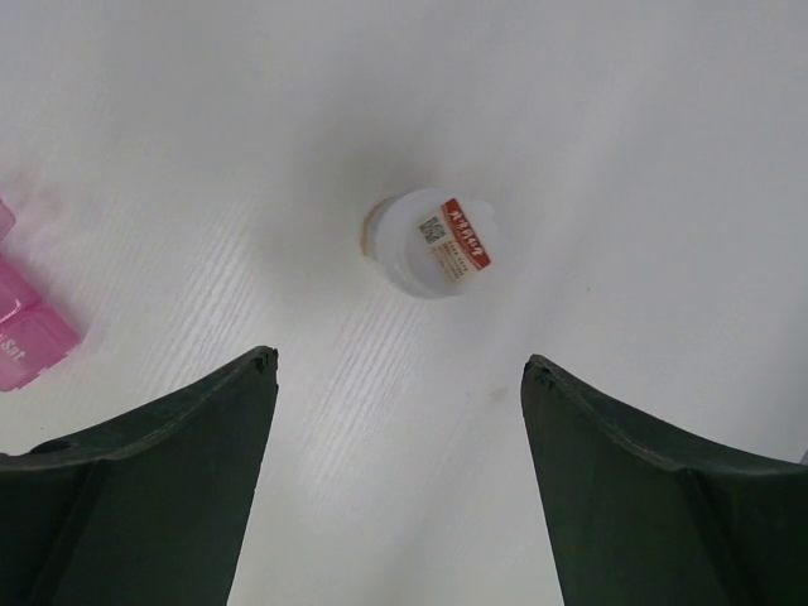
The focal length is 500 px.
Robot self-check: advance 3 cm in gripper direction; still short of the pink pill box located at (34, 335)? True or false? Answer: True
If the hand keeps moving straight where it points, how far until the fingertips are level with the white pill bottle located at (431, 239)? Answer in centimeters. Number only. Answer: 6
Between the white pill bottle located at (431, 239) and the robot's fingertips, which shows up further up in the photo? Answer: The white pill bottle located at (431, 239)
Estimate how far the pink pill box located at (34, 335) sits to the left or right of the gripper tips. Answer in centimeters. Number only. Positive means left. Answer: +18
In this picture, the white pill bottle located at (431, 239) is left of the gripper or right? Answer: right
